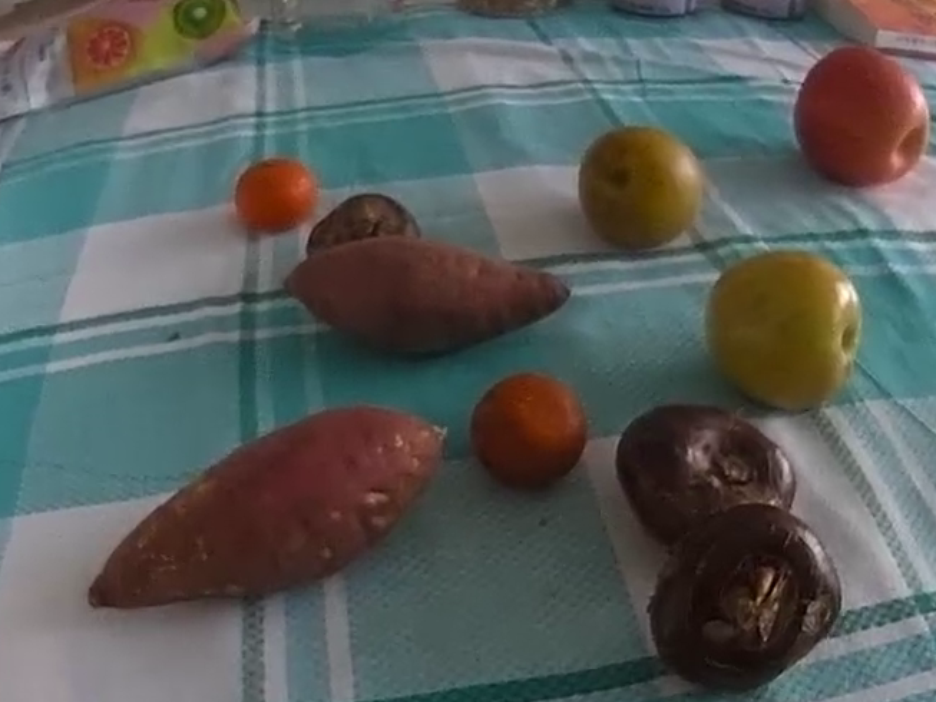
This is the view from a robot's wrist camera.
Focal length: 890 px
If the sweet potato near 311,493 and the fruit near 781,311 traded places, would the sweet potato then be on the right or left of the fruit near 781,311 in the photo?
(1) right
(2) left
1

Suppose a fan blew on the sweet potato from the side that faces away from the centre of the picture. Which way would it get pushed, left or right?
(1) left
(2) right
2

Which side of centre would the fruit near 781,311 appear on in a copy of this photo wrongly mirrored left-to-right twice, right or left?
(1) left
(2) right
2

